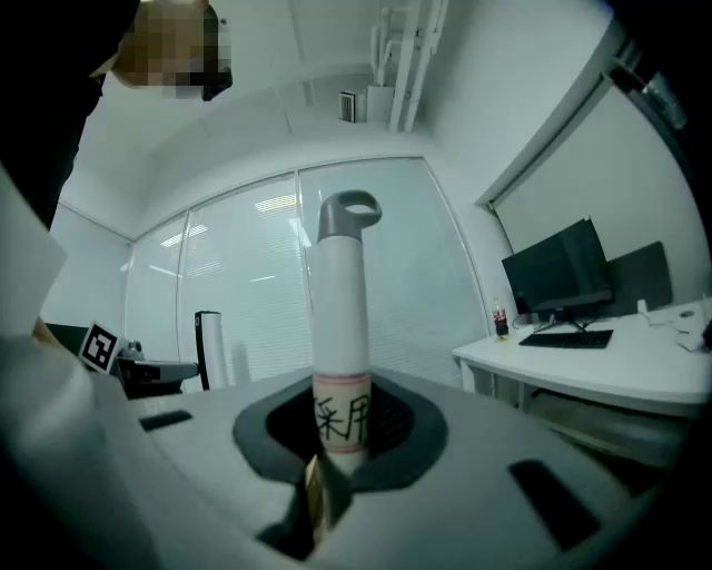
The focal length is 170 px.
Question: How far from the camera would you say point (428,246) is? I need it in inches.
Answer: about 43.7 in

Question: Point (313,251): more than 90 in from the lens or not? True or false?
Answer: false

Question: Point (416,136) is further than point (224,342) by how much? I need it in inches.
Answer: about 13.3 in

